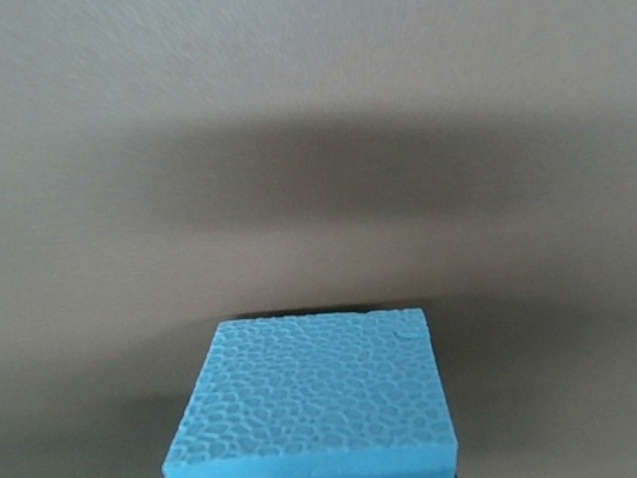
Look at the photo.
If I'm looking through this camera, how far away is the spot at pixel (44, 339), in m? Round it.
0.18m
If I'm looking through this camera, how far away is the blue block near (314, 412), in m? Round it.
0.12m
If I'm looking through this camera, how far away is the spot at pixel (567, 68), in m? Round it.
0.15m
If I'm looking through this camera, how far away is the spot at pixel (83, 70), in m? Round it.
0.16m
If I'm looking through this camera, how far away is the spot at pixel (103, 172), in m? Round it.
0.16m
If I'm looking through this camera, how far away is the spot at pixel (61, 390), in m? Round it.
0.18m
